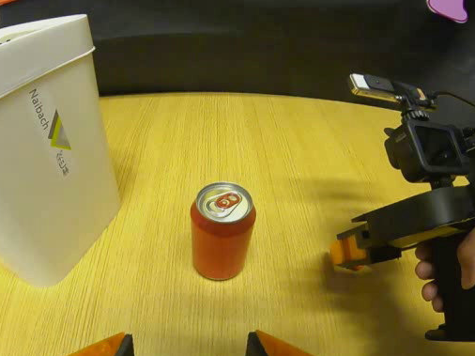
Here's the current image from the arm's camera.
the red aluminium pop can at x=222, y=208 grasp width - 2.2 inches.
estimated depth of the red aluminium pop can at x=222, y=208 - 10.4 inches.
